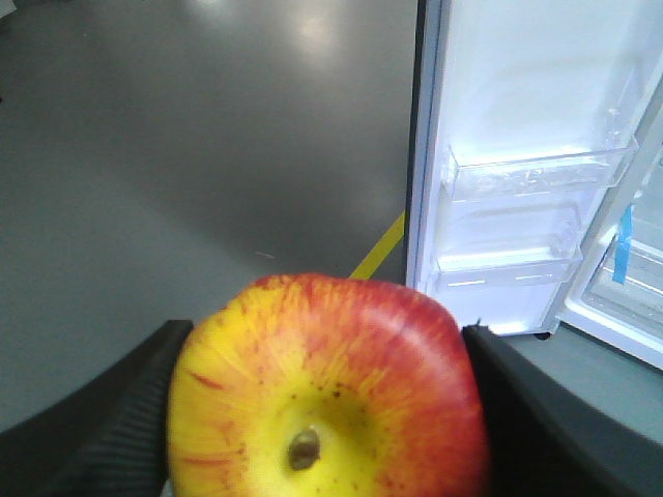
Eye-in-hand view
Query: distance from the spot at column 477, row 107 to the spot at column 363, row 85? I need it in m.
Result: approximately 1.517 metres
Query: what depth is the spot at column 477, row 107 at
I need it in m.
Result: approximately 0.767 metres
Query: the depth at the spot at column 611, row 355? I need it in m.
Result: approximately 1.337 metres
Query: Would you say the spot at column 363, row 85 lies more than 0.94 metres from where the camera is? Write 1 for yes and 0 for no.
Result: 1
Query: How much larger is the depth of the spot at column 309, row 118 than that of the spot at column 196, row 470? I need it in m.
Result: approximately 2.006 metres
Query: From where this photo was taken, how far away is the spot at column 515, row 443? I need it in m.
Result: approximately 0.084 metres
